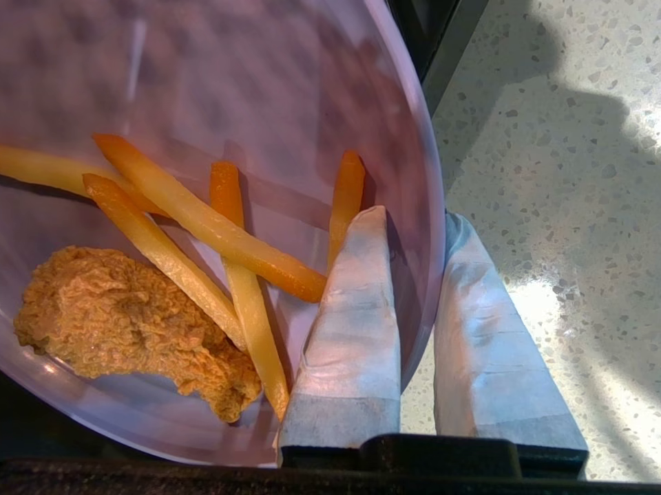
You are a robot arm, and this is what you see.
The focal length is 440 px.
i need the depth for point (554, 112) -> Depth: 0.157m.
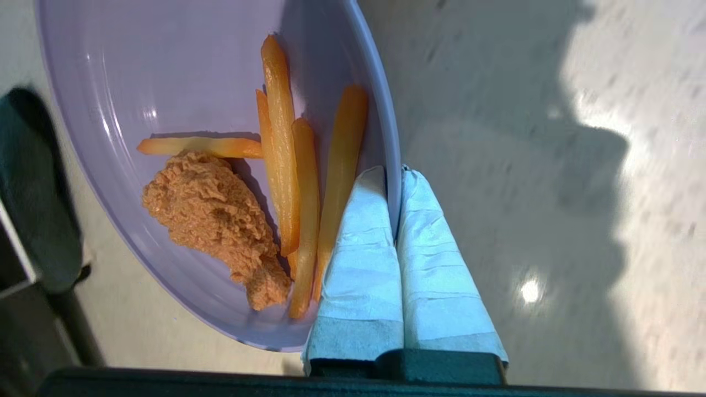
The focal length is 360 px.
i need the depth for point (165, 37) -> Depth: 0.177m.
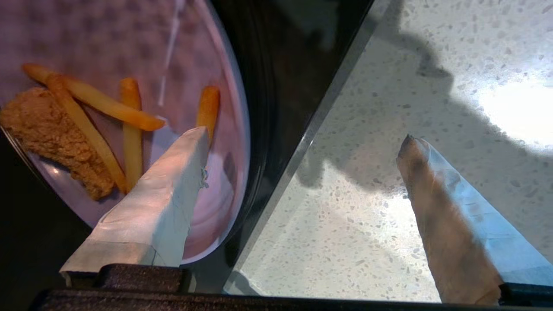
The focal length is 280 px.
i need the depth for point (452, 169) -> Depth: 0.101m.
